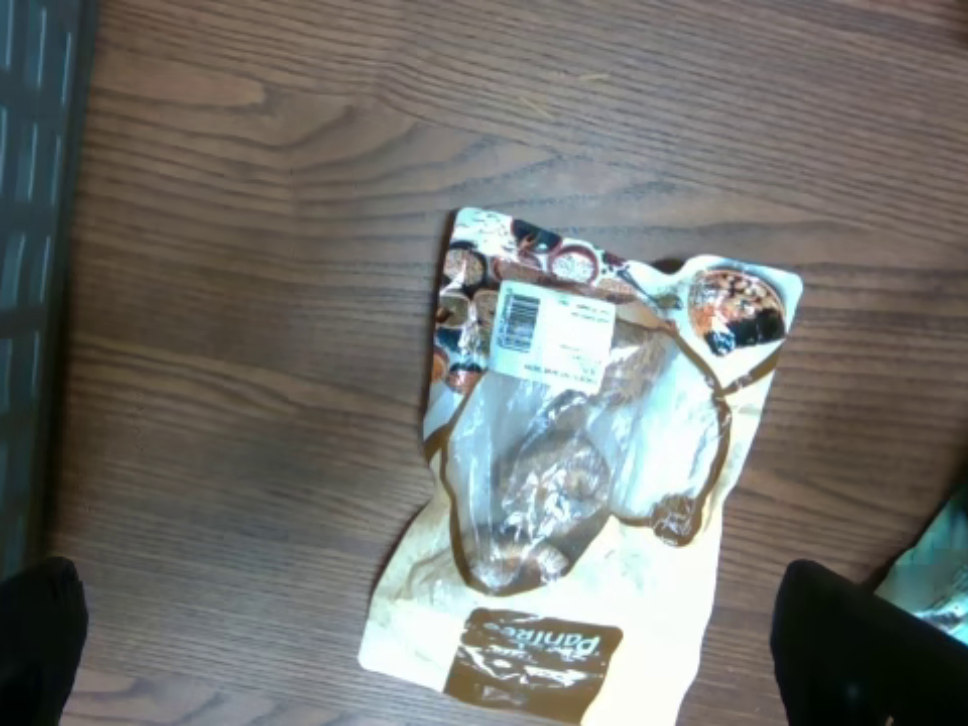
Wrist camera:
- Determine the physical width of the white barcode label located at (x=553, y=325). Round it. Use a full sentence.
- The true width of the white barcode label located at (x=553, y=325) is 5 cm.
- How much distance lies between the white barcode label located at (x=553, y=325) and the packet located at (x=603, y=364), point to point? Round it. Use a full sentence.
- distance from the white barcode label located at (x=553, y=325) to the packet located at (x=603, y=364) is roughly 3 cm
